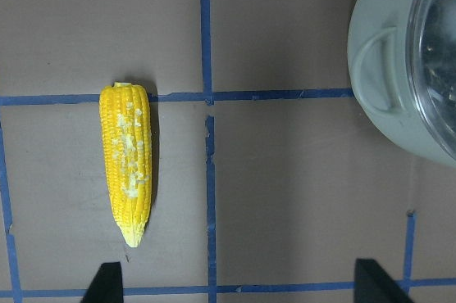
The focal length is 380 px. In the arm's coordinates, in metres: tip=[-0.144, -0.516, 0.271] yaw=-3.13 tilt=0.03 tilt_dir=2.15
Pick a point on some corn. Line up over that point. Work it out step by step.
Corn: at (129, 161)
Going straight down, the gripper lands at: (213, 148)
Error right in the picture ≈ -0.089 m
Error up in the picture ≈ -0.003 m
Picture right, in the arm's axes = (cos(yaw), sin(yaw)) = (cos(-3.13), sin(-3.13)) = (-1.000, -0.012)
Picture up, in the arm's axes = (-sin(yaw), cos(yaw)) = (0.012, -1.000)
Move = error right × picture right + error up × picture up = -0.089 × (-1.000, -0.012) + (-0.003) × (0.012, -1.000) = (0.089, 0.004) m
Target = tip + move = (-0.144, -0.516) + (0.089, 0.004) = (-0.055, -0.512) m
Length of the move = √(0.089² + 0.004²) = 0.089 m
Lined up to begin with (within 0.02 m)? 0.089 ≥ 0.02, so no
